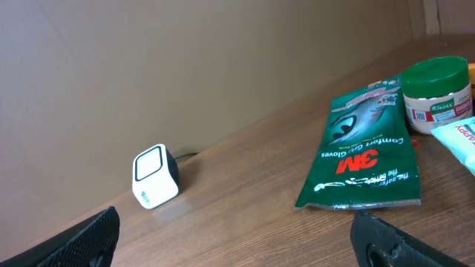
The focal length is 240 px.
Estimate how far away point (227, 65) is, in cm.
57.9
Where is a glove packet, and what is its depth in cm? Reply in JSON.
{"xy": [364, 147], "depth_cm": 33.1}
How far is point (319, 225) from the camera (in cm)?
29.3
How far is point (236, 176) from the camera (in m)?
0.47
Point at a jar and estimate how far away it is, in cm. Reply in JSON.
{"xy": [436, 93], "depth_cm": 28.7}
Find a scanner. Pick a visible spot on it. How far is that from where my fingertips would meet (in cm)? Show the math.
Where the fingertips would meet: at (234, 221), depth ≈ 9.5 cm
Scanner: at (155, 176), depth ≈ 50.5 cm
Forward = object depth − fingertip depth = 50.5 − 9.5 = 41.0 cm
Right of the fingertips ≈ -16.7 cm
Down from the fingertips ≈ 5.6 cm
Total distance = √(forward² + right² + down²) = √(41.0² + (-16.7)² + 5.6²) = 44.6 cm
